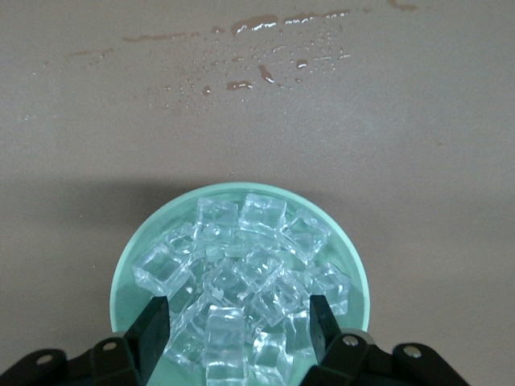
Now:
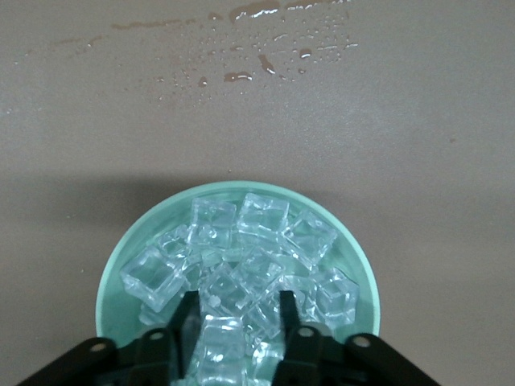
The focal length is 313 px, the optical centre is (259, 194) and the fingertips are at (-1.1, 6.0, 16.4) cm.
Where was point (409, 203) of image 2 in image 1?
[400, 203]
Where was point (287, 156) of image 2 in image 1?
[285, 159]
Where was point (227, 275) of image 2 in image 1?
[229, 269]
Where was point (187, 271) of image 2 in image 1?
[193, 266]
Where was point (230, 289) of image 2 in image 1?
[232, 282]
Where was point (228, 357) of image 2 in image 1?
[230, 343]
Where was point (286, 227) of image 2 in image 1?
[283, 225]
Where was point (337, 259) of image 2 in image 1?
[331, 254]
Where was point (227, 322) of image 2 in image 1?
[229, 311]
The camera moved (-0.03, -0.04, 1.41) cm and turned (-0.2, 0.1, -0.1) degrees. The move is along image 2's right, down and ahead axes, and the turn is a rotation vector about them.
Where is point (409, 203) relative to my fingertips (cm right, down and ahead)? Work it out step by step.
In image 1: (400, 203)
Lens distortion: small
Without the rotation = (400, 203) rotated by (0.2, -0.1, 0.1) degrees = (399, 202)
Parallax in x = 399 − 409 = -10 px
Pixels from centre = 399 − 259 = 140 px
Depth = (focal length × move right − pixels from centre × move ahead) ÷ parallax = (313 × (-0.03) − 140 × 1.41) ÷ (-10) = (-9.39 − 197.4) ÷ (-10) = -206.79 ÷ (-10) = 20.7 cm
Right of the camera = (x − centre x) × depth ÷ focal length = (409 − 259) × 20.7 ÷ 313 = 9.9 cm
Down from the camera = (y − centre y) × depth ÷ focal length = (203 − 194) × 20.7 ÷ 313 = 0.6 cm
From the fingertips = (right, down, depth) − fingertips = (9.9, 0.6, 20.7) − (-1.1, 6.0, 16.4) = (11.0, -5.4, 4.3) cm
Between the fingers? no
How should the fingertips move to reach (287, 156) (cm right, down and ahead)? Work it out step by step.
In image 1: (285, 159)
Lens distortion: small
Without the rotation = (285, 159) rotated by (0.2, -0.1, 0.1) degrees = (285, 158)
Parallax in x = 285 − 287 = -2 px, too small to triangulate
Depth by eye ≈ 19.4 cm
Right of the camera = (x − centre x) × depth ÷ focal length = (287 − 259) × 19.4 ÷ 313 = 1.7 cm
Down from the camera = (y − centre y) × depth ÷ focal length = (156 − 194) × 19.4 ÷ 313 = -2.4 cm
From the fingertips = (right, down, depth) − fingertips = (1.7, -2.4, 19.4) − (-1.1, 6.0, 16.4) = (2.8, -8.4, 3.0) cm
Between the fingers? no
